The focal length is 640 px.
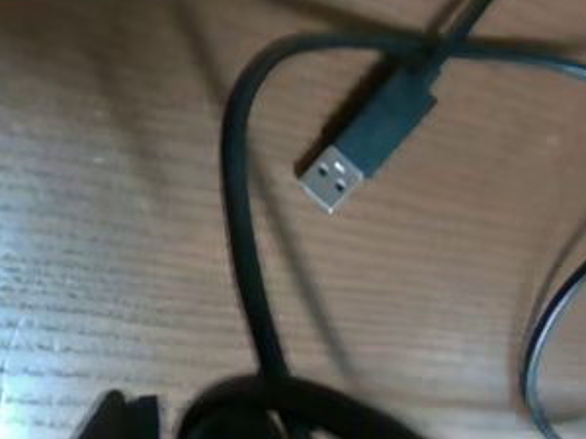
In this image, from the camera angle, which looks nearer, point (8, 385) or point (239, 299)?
point (8, 385)

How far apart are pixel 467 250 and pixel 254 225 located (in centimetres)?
8.0

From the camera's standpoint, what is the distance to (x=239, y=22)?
145 millimetres

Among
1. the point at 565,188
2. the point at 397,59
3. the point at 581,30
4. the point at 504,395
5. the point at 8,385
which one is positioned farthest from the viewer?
the point at 504,395

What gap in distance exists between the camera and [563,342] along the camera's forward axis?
26.5 centimetres

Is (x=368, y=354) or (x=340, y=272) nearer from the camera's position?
(x=340, y=272)

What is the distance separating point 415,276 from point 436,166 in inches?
1.41

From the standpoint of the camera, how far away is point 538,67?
199mm

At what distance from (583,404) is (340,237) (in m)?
0.164

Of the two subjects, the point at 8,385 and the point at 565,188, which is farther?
the point at 565,188

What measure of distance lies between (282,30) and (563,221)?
0.436 ft

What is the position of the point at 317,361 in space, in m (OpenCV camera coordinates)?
(0.006, 0.044, 0.201)

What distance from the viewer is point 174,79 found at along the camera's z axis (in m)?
0.142

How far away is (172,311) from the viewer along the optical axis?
0.166 m

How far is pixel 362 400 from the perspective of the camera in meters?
0.219

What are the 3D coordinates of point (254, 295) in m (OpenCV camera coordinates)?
(-0.011, 0.021, 0.176)

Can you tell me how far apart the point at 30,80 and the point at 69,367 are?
0.244 ft

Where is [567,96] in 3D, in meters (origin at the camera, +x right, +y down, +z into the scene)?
(0.082, -0.038, 0.211)

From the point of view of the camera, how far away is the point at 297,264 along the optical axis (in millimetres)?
182

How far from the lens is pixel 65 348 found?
0.154 metres

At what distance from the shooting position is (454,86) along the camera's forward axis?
186mm

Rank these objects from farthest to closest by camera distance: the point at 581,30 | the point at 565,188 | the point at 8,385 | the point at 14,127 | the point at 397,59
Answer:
1. the point at 565,188
2. the point at 581,30
3. the point at 397,59
4. the point at 8,385
5. the point at 14,127
